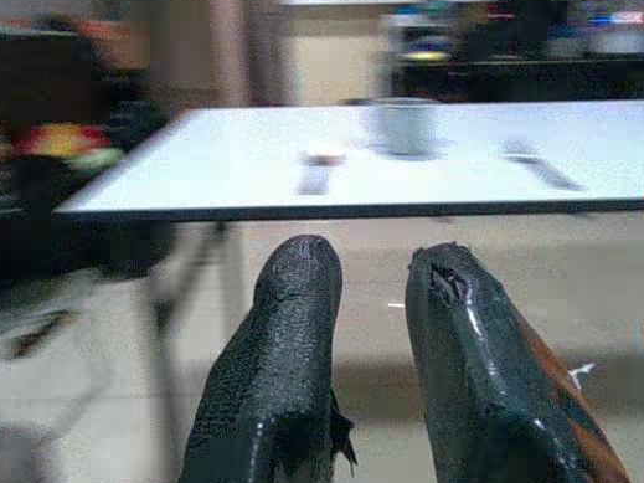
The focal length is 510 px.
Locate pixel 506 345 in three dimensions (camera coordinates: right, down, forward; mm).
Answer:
(25, 14, 67)

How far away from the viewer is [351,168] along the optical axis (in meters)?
0.728

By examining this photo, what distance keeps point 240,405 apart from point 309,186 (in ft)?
1.965

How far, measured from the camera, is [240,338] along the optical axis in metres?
0.072

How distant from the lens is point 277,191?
63.4 centimetres

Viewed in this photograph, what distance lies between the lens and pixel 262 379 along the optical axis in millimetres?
62

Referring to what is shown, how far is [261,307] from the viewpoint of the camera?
7.4cm

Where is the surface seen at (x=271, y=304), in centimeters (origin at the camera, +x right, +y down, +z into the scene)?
(-0.7, 0.9, 7.3)

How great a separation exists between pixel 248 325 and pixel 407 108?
2.423ft

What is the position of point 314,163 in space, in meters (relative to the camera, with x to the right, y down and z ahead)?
(-0.011, -0.115, 0.747)

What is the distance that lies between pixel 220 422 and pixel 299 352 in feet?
0.041

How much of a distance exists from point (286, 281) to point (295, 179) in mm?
612

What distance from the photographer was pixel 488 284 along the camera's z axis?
0.078 metres

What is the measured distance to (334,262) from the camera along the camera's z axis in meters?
0.087

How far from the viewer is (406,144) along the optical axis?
784mm

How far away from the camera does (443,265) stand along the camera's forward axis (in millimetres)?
84
